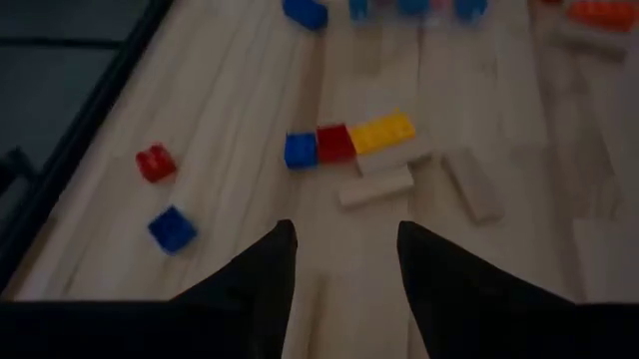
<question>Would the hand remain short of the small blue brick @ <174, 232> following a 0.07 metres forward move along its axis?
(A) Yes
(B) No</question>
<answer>(A)</answer>
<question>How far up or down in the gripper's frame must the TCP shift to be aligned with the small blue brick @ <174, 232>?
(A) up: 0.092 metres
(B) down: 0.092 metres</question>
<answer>(B)</answer>
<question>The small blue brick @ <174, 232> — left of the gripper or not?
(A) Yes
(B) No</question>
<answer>(A)</answer>
